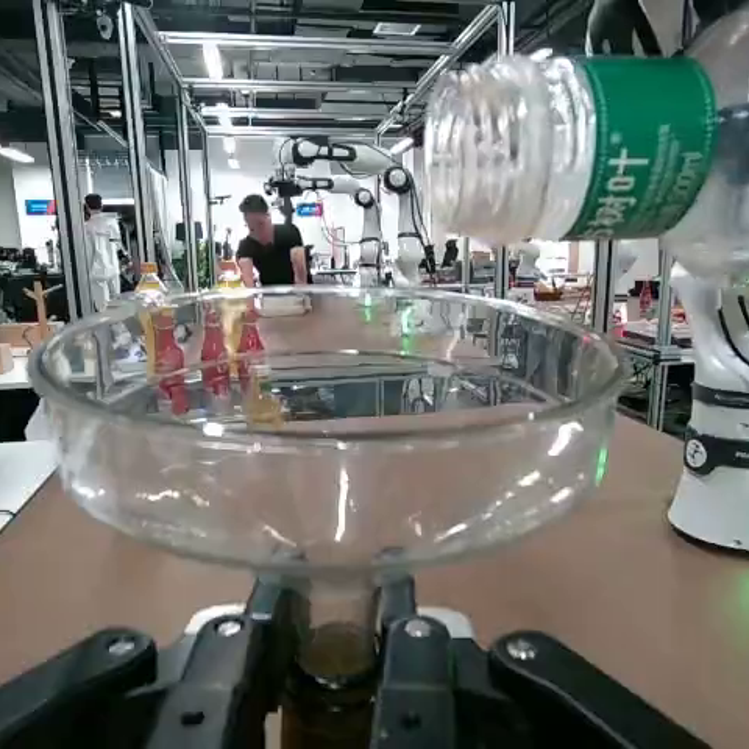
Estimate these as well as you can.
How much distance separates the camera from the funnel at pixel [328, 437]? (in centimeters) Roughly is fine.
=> 10 centimeters.
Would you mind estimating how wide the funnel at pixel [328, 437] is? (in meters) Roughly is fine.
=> 0.10 meters.
